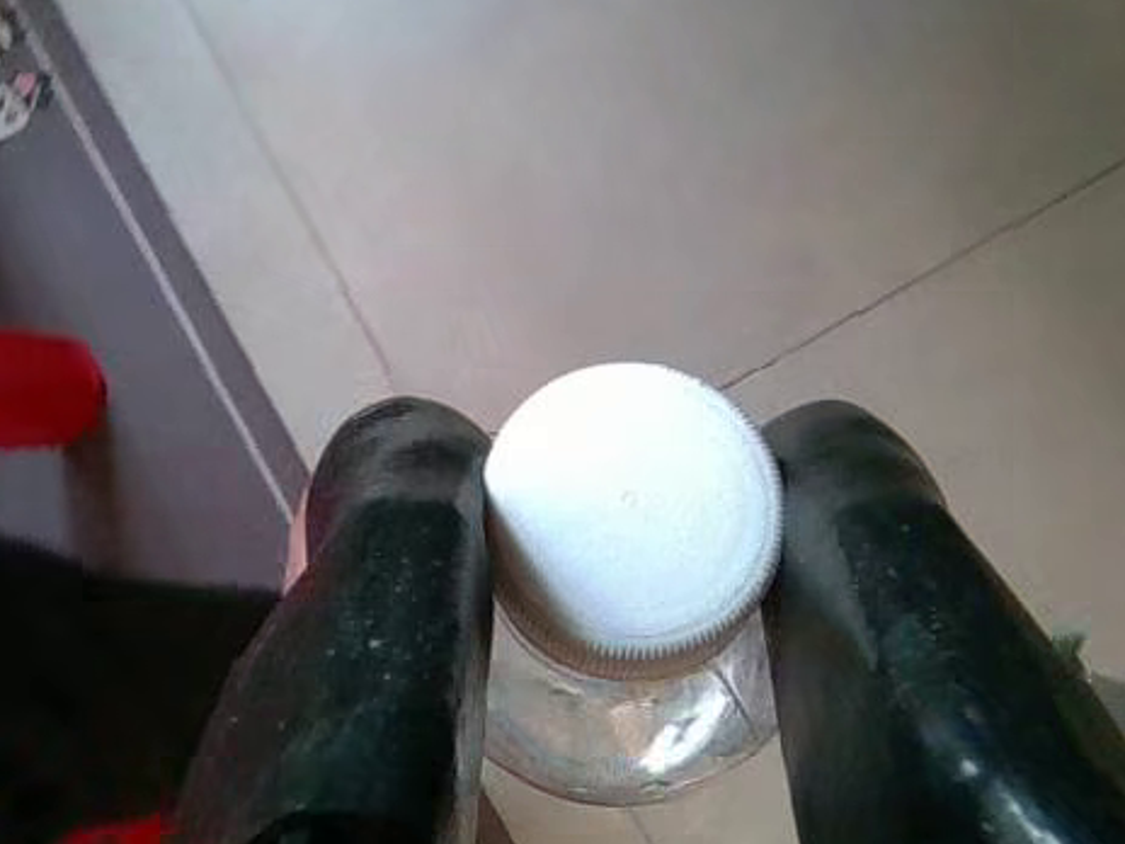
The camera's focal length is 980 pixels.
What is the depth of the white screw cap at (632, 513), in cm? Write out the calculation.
True span ≈ 2.8 cm
Endpoints: (632, 365), (632, 675)
Span in the image = 675 − 365 = 310 px
Distance from the camera = focal length × true span ÷ span in the image = 980 × 2.8 ÷ 310 = 8.9 cm
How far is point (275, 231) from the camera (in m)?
0.714
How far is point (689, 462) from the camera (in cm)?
8.4
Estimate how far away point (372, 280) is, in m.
0.697
